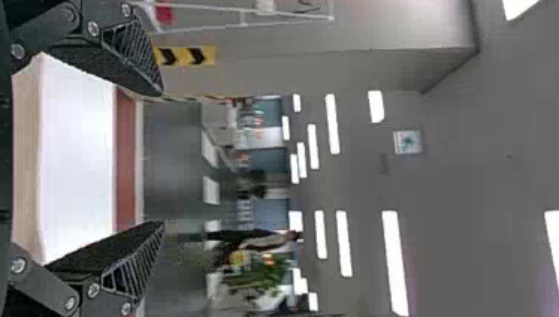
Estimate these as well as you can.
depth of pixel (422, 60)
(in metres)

2.43 m

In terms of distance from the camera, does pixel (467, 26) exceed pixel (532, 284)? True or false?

true

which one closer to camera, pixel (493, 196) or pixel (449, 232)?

pixel (493, 196)

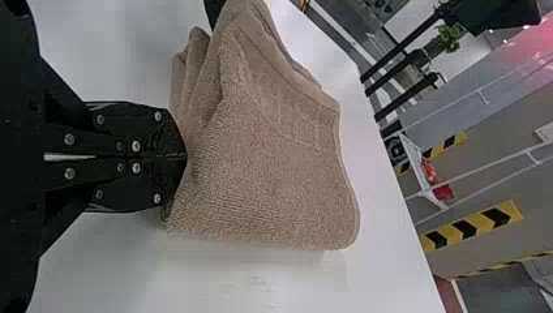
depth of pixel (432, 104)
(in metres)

2.39 m

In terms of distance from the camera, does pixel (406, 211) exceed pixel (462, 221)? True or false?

false

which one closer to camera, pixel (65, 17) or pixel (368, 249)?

pixel (65, 17)

